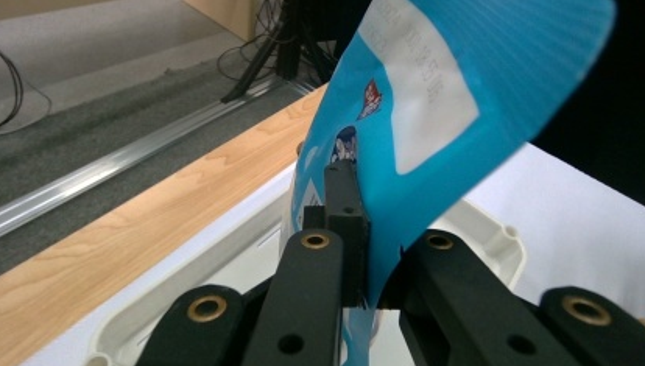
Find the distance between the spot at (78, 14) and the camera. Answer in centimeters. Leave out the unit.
168.6
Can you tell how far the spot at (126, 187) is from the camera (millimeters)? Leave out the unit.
1125
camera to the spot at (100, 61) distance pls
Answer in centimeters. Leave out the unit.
149.3
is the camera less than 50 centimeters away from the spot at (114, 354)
yes
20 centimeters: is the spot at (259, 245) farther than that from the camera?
yes
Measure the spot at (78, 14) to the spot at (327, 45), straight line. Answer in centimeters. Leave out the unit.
127.4
